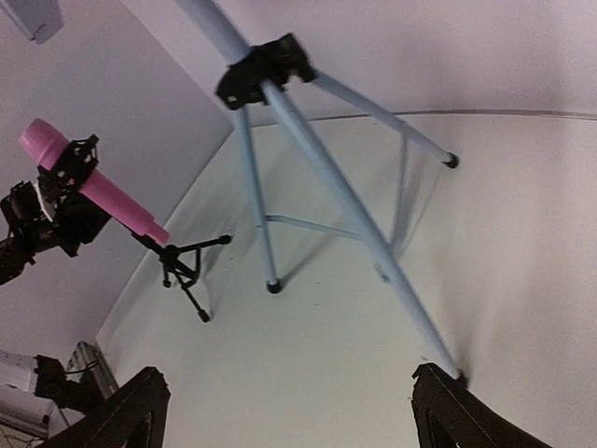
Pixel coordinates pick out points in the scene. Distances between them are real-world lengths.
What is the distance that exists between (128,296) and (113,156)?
13.58 inches

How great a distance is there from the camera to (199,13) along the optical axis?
0.551 feet

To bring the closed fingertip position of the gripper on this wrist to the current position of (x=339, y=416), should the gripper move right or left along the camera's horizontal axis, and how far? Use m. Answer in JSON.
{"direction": "right", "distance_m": 0.052}

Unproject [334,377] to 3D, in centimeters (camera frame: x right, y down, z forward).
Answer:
(4.8, 17.5, 33.7)

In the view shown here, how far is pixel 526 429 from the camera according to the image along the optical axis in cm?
19.3

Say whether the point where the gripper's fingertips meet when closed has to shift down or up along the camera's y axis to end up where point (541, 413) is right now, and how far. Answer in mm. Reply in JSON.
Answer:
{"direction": "down", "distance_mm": 118}

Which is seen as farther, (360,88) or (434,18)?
(360,88)

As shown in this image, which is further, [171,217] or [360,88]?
[171,217]

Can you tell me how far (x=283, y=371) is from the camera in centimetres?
37.7

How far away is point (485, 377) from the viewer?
246 millimetres

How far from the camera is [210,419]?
0.386 metres

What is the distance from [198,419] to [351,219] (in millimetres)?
384

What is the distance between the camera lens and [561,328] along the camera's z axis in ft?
0.736

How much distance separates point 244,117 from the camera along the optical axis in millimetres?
235

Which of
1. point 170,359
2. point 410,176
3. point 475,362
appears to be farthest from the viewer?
point 170,359

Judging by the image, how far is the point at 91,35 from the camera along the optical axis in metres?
0.578

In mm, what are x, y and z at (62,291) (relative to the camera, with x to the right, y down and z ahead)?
(-556, 163, 631)

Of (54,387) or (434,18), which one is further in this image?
(54,387)

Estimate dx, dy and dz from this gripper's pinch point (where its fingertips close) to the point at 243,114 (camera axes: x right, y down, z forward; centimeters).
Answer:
(-3.6, -13.6, 14.0)

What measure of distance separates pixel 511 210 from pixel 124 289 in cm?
83.4

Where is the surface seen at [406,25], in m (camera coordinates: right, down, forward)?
(0.172, -0.299, 0.399)

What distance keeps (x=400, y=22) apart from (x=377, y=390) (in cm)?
49.6

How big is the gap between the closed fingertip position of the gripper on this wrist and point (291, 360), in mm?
311

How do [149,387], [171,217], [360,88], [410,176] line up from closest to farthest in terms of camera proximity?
[149,387] < [410,176] < [360,88] < [171,217]

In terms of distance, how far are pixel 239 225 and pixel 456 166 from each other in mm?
400

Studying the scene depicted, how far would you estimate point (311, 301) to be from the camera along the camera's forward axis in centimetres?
41.8

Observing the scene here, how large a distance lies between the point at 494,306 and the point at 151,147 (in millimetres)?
793
